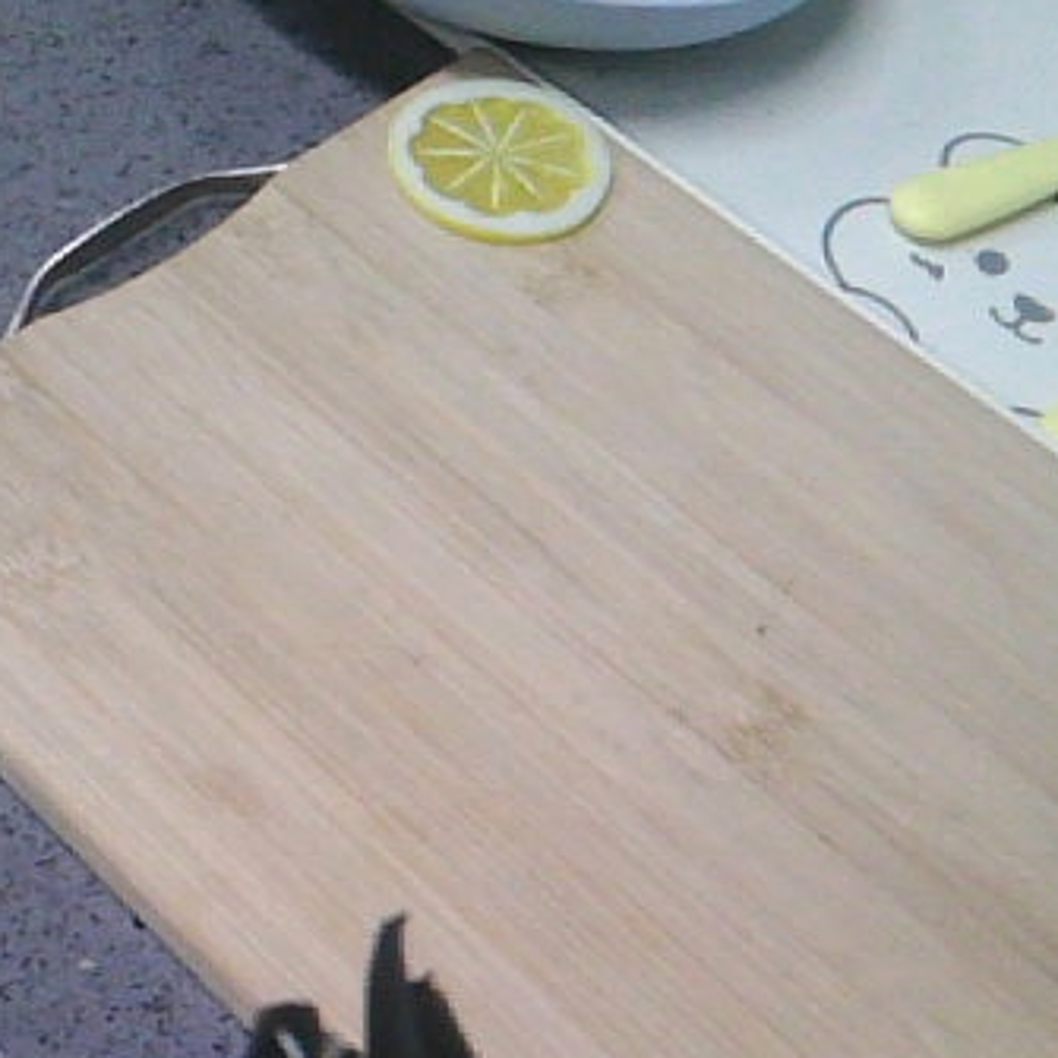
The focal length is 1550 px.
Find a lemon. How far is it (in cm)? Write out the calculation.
Location: (497, 159)
Endpoints: (390, 161), (611, 161)
Apparent size = 611 − 390 = 221 px
Physical size ≈ 5.9 cm
Depth = focal length × physical size ÷ apparent size = 1550 × 5.9 ÷ 221 = 41.4 cm
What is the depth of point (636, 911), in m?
0.308
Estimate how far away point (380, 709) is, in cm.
32.6
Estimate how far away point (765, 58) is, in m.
0.471
